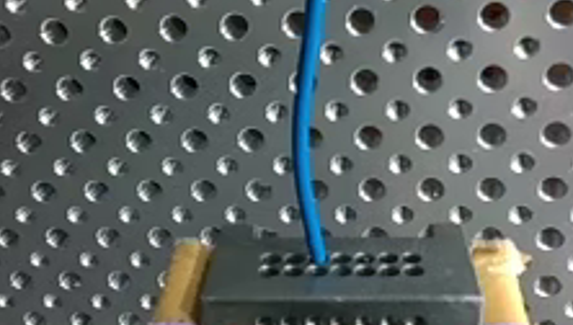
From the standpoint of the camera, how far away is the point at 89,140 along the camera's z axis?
0.279 metres

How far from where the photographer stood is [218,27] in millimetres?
246

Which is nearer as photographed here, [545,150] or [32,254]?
[545,150]

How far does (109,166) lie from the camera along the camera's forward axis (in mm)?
278

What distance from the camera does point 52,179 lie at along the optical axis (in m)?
0.285

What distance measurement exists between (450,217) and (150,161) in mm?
106

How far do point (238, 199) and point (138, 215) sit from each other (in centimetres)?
4.0

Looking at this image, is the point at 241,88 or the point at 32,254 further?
the point at 32,254

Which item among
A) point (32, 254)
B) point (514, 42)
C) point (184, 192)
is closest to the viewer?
point (514, 42)

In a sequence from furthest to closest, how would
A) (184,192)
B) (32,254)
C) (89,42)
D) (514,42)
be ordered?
(32,254), (184,192), (89,42), (514,42)

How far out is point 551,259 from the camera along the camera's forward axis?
0.266m

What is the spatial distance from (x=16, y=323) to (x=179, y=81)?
13.3cm

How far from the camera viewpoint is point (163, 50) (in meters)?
0.253

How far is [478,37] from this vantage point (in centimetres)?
23.3

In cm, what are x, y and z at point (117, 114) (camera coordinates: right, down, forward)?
(-5.7, -1.6, 26.8)

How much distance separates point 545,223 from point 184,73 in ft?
0.430

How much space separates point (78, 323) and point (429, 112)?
0.554ft

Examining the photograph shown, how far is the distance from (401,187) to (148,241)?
0.097 metres

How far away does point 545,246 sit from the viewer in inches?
10.47

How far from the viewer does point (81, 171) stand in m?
0.281

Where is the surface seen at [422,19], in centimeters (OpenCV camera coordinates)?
(4.2, -4.4, 23.8)

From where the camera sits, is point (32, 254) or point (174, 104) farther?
point (32, 254)

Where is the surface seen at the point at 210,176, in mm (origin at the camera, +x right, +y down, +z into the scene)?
(-27, 5, 273)
